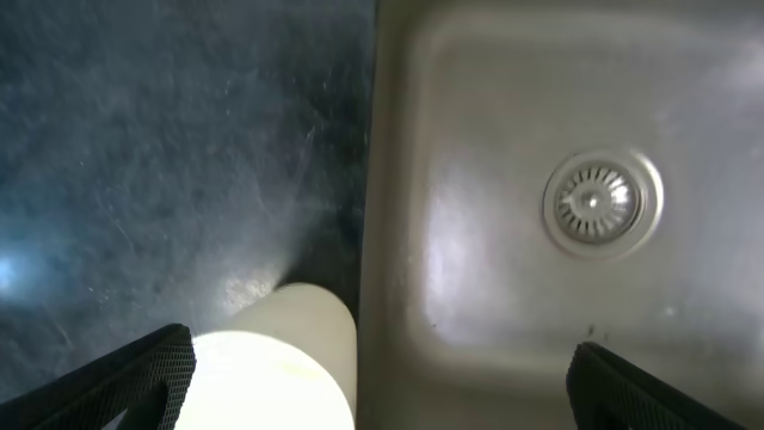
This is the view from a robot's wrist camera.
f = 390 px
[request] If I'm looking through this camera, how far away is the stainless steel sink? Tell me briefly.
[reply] Estimated at 0.400 m.
